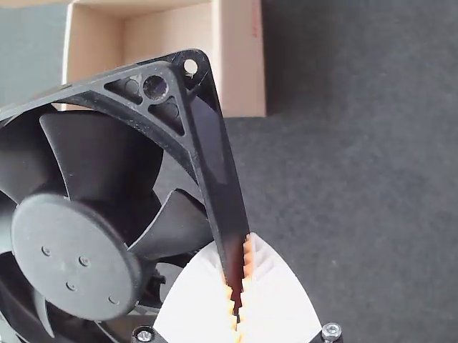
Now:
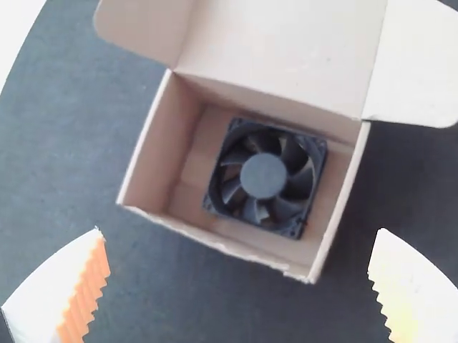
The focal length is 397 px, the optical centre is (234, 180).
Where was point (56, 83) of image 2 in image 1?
[21, 67]
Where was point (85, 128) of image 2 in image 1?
[50, 87]
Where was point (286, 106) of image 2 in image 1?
out of view
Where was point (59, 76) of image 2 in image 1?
[22, 60]
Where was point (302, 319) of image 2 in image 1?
[268, 167]
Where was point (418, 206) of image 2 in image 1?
[340, 19]
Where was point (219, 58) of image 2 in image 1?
out of view
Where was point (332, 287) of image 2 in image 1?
[284, 124]
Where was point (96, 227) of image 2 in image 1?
hidden
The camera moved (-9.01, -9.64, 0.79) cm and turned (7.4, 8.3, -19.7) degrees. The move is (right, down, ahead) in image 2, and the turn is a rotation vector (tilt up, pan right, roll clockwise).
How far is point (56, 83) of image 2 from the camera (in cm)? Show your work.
Same point in image 1: (21, 67)
Lens distortion: too large to triangulate
Depth by eye ≈ 47.8 cm
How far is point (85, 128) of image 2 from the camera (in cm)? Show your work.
Same point in image 1: (50, 87)
Lens distortion: too large to triangulate
Depth by eye ≈ 44.8 cm
